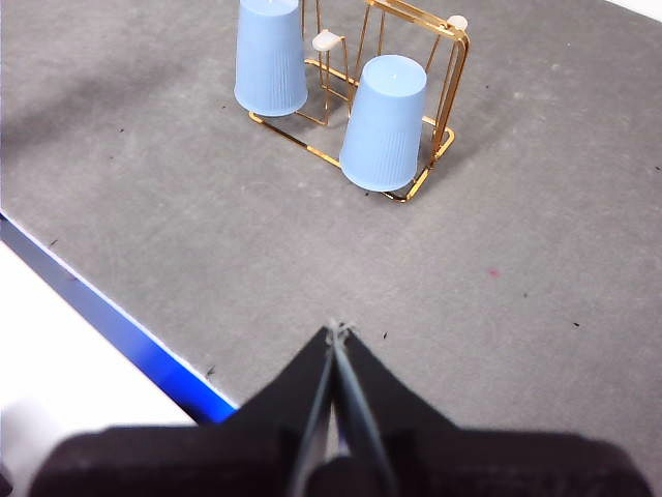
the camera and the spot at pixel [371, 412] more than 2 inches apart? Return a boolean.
true
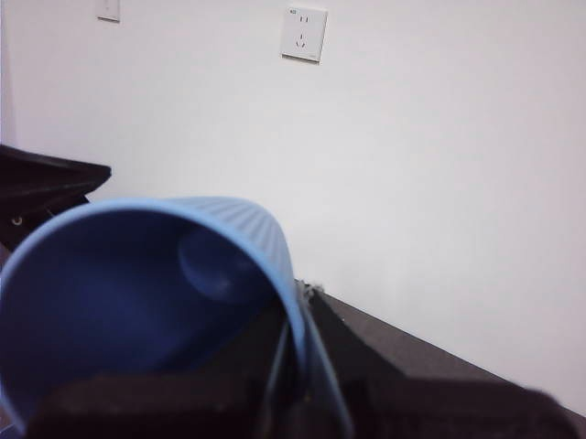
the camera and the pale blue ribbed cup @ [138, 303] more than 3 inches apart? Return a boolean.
true
